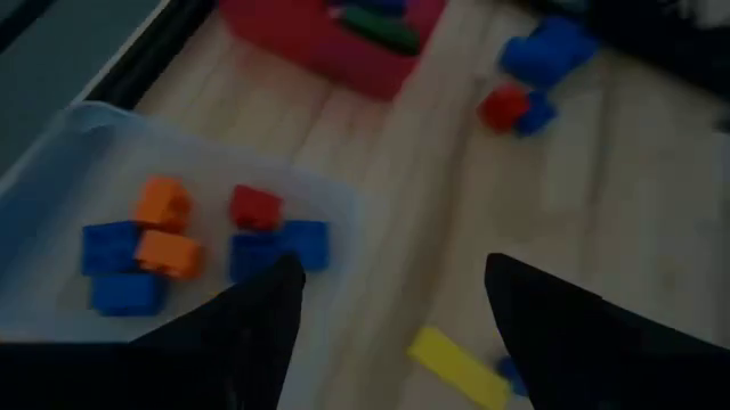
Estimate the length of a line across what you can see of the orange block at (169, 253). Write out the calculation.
Physical span ≈ 2.5 cm
Opposite edges: (164, 273), (174, 235)
Apparent span = √((174 - 164)² + (273 - 235)²) = 39 px
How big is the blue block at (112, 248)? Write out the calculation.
Physical span ≈ 3.1 cm
Opposite edges: (82, 248), (135, 248)
Apparent span = 135 - 82 = 53 px
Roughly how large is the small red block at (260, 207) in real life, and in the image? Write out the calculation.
Physical span ≈ 3.3 cm
Opposite edges: (231, 205), (281, 210)
Apparent span = √((281 - 231)² + (210 - 205)²) = 50 px
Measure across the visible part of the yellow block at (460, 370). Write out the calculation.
Physical span ≈ 2.2 cm
Opposite edges: (451, 384), (470, 357)
Apparent span = √((470 - 451)² + (384 - 357)²) = 33 px
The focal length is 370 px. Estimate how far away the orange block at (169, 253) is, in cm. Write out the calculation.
Depth = focal length · physical span / apparent span = 370 · 2.5 / 39 = 23.7 cm
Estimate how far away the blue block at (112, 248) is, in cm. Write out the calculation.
Depth = focal length · physical span / apparent span = 370 · 3.1 / 53 = 21.6 cm
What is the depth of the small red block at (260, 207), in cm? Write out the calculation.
Depth = focal length · physical span / apparent span = 370 · 3.3 / 50 = 24.4 cm
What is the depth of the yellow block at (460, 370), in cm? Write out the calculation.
Depth = focal length · physical span / apparent span = 370 · 2.2 / 33 = 24.7 cm
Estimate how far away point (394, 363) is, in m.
0.259
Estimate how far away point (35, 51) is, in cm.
28.7
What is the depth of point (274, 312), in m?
0.078
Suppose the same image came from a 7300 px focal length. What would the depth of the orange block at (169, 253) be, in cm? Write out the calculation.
Depth = focal length · physical span / apparent span = 7300 · 2.5 / 39 = 467.9 cm
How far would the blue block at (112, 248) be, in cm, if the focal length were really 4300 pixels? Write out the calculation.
Depth = focal length · physical span / apparent span = 4300 · 3.1 / 53 = 251.5 cm
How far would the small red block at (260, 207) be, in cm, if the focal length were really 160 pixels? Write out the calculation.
Depth = focal length · physical span / apparent span = 160 · 3.3 / 50 = 10.6 cm
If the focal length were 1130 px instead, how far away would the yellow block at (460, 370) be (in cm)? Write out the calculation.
Depth = focal length · physical span / apparent span = 1130 · 2.2 / 33 = 75.3 cm
